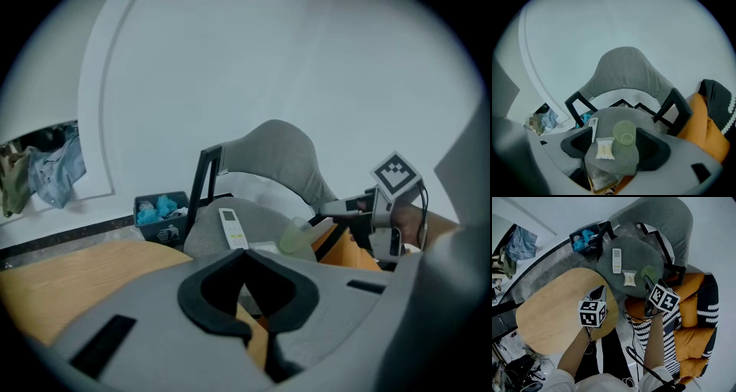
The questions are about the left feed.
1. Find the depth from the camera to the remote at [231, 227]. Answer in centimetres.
31.4 centimetres
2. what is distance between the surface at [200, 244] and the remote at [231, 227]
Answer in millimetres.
95 millimetres
